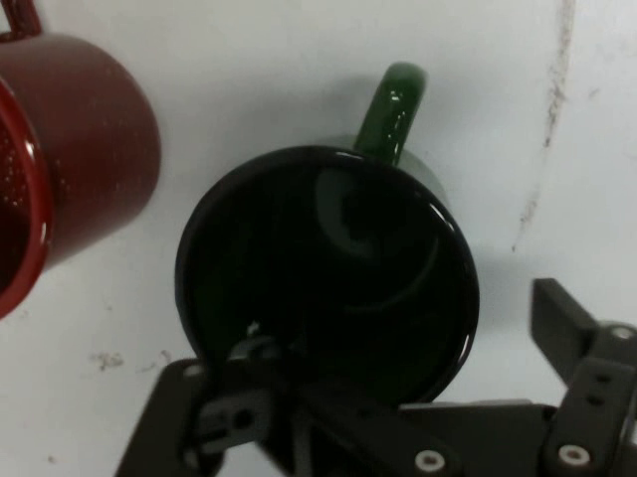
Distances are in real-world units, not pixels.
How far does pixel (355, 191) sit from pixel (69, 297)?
I'd say 0.145 meters.
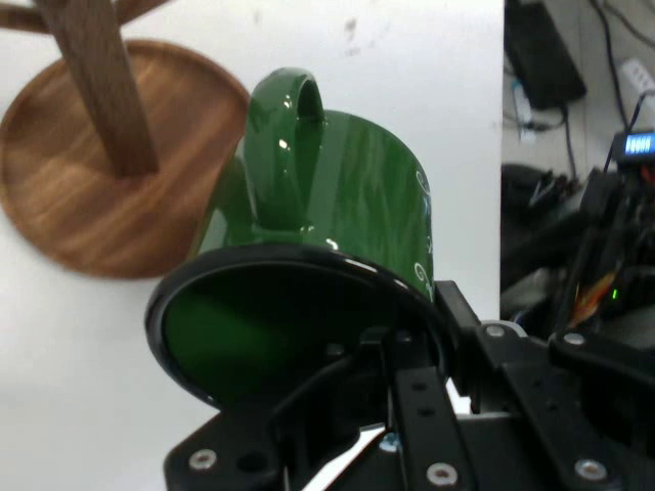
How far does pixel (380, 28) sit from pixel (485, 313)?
I'd say 0.204 meters.
